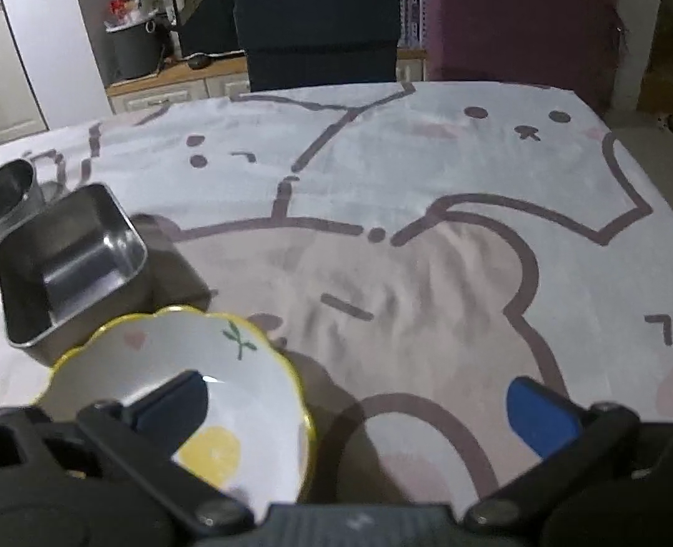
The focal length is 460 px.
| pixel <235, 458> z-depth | 209 mm |
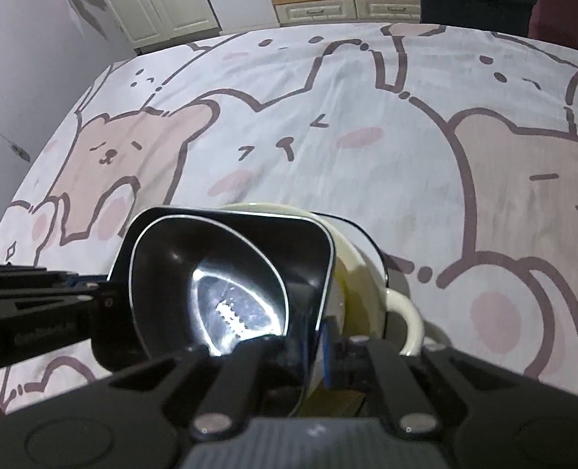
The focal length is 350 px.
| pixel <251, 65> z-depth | 492 mm |
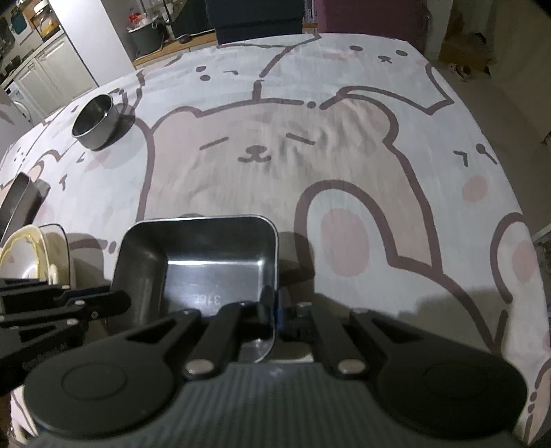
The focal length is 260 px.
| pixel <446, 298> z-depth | 185 mm |
